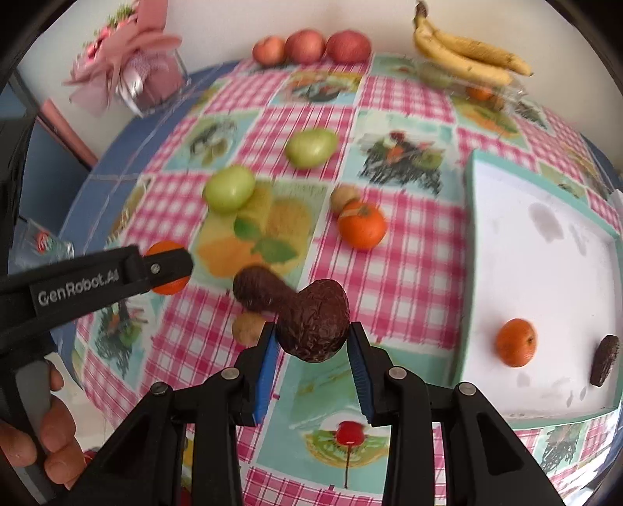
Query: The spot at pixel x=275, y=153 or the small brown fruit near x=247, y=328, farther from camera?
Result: The spot at pixel x=275, y=153.
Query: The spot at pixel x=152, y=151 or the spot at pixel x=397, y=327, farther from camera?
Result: The spot at pixel x=152, y=151.
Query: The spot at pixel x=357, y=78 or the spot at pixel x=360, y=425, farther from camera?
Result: The spot at pixel x=357, y=78.
